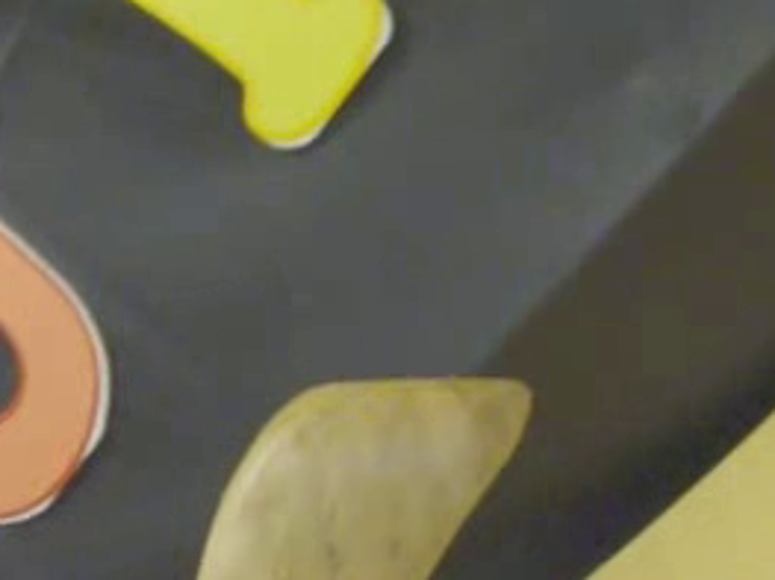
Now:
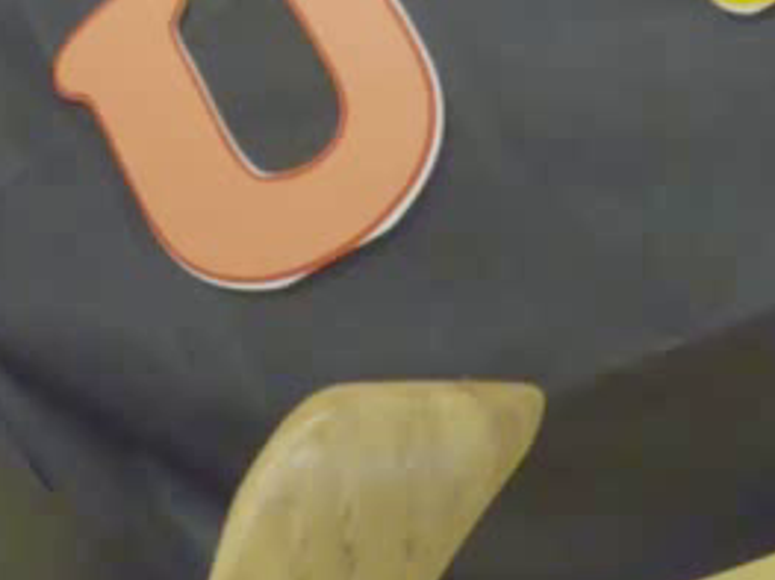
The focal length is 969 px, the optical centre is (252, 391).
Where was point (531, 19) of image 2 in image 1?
[130, 216]
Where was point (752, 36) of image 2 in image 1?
[321, 159]
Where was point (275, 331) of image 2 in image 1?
[56, 547]
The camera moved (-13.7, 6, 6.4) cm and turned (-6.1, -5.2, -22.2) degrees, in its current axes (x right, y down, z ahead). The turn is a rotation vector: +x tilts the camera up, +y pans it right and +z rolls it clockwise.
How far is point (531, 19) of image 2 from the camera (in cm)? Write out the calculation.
Same point in image 1: (130, 216)
Lens distortion: too large to triangulate
Depth ≈ 57.1 cm
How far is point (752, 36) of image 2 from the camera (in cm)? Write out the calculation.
Same point in image 1: (321, 159)
Lens distortion: too large to triangulate
Depth ≈ 49.0 cm
